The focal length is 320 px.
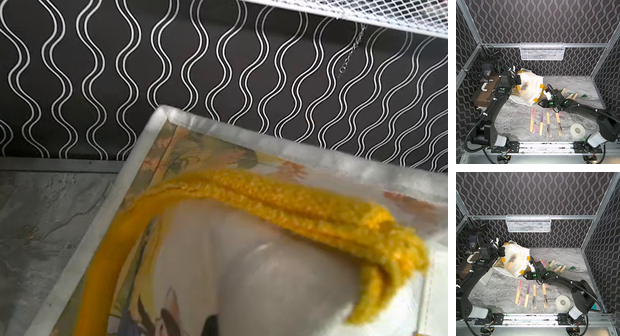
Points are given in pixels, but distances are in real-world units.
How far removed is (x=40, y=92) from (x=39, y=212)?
0.141 meters

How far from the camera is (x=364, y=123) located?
1.739 feet

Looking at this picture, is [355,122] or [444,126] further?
[444,126]

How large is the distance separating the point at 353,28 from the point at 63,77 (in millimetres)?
375

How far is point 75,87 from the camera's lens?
404 mm

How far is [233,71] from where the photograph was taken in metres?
0.421

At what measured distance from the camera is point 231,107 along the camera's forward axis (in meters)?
0.464

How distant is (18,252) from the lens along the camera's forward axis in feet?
1.226

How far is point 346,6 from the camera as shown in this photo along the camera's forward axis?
22.6 centimetres

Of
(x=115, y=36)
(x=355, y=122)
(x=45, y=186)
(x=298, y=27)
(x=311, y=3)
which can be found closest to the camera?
(x=311, y=3)

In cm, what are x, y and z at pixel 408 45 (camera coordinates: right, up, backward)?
(26.3, 16.4, -43.5)

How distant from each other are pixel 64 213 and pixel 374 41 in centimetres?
46.4

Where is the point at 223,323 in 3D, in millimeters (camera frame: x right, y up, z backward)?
(0, -37, -85)

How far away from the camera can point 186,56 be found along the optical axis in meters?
0.396

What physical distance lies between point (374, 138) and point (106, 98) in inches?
17.80

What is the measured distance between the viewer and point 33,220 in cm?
39.9

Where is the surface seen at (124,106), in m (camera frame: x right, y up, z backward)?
(-0.136, 0.080, -0.435)

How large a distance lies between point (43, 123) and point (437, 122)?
0.642 metres

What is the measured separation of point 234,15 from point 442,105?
0.403 meters

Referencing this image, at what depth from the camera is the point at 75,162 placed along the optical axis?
0.468 meters

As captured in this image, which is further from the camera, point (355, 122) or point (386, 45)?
point (355, 122)

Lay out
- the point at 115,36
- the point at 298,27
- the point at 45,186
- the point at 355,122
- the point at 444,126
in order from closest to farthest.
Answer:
the point at 115,36 < the point at 298,27 < the point at 45,186 < the point at 355,122 < the point at 444,126
